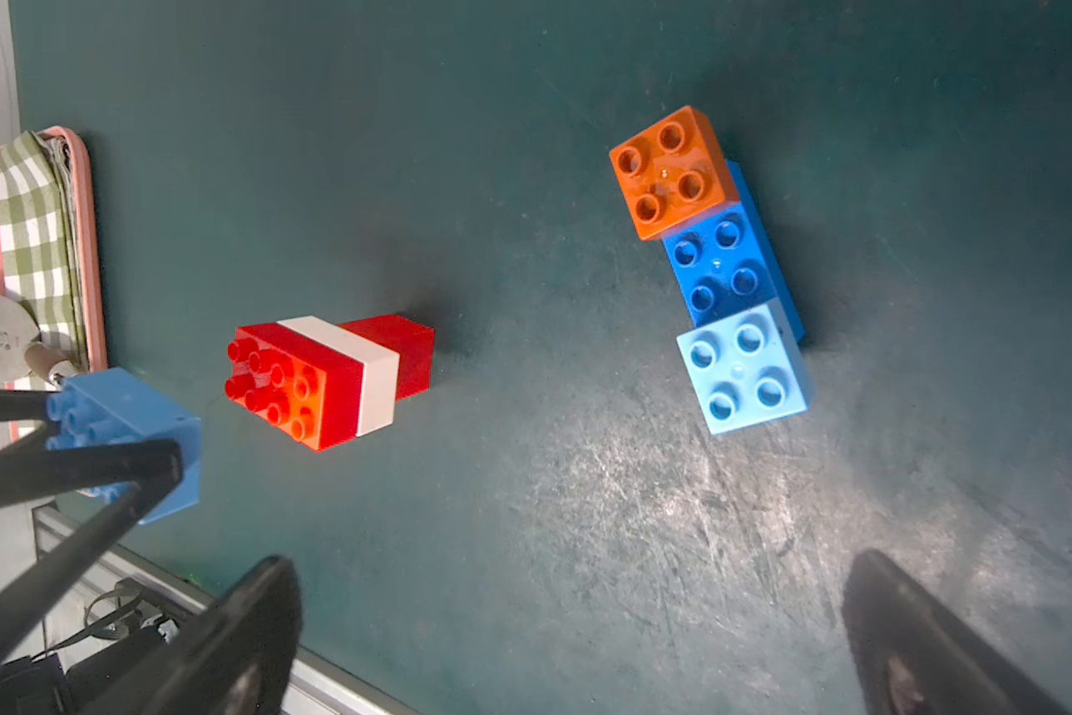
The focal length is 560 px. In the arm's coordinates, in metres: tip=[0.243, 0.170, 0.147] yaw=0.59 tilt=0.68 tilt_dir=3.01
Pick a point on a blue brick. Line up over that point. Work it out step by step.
Blue brick: at (743, 360)
Spot straight below the gripper: (716, 436)
Offset right in the image ≈ 0.008 m
Offset up in the image ≈ 0.023 m
Image right, in the arm's axes = (cos(yaw), sin(yaw)) = (cos(0.59), sin(0.59)) = (0.831, 0.556)
Image up, in the arm's axes = (-sin(yaw), cos(yaw)) = (-0.556, 0.831)
Move = offset right * image right + offset up * image up = 0.008 * (0.831, 0.556) + 0.023 * (-0.556, 0.831) = (-0.006, 0.024) m
Target = tip + move = (0.243, 0.170) + (-0.006, 0.024) = (0.237, 0.194) m
Length of the move = sqrt((-0.006)^2 + 0.024^2) = 0.025 m
Lined up to begin with (within 0.02 m)? 0.025 >= 0.02, so no
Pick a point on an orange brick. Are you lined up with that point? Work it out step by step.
Orange brick: at (671, 170)
Spot straight below the gripper: (716, 436)
Offset right in the image ≈ -0.015 m
Offset up in the image ≈ 0.080 m
Image right, in the arm's axes = (cos(yaw), sin(yaw)) = (cos(0.59), sin(0.59)) = (0.831, 0.556)
Image up, in the arm's axes = (-sin(yaw), cos(yaw)) = (-0.556, 0.831)
Move = offset right * image right + offset up * image up = -0.015 * (0.831, 0.556) + 0.080 * (-0.556, 0.831) = (-0.057, 0.058) m
Target = tip + move = (0.243, 0.170) + (-0.057, 0.058) = (0.186, 0.228) m
Length of the move = sqrt((-0.057)^2 + 0.058^2) = 0.081 m
Lined up (within 0.02 m)? 0.081 >= 0.02, so no
